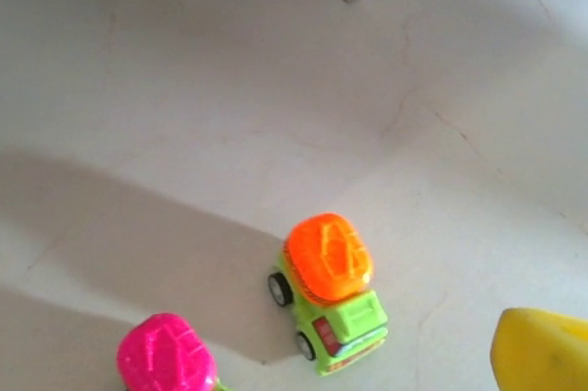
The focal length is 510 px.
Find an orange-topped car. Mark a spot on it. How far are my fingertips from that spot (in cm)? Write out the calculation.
Where the fingertips would meet: pixel (239, 336), depth ≈ 9.4 cm
Orange-topped car: pixel (322, 277), depth ≈ 16.8 cm
Forward = object depth − fingertip depth = 16.8 − 9.4 = 7.4 cm
Right of the fingertips ≈ 2.9 cm
Down from the fingertips ≈ 0.8 cm
Total distance = √(forward² + right² + down²) = √(7.4² + 2.9² + 0.8²) = 8.0 cm
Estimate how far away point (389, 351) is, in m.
0.19
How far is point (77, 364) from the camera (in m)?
0.17
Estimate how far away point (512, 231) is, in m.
0.23
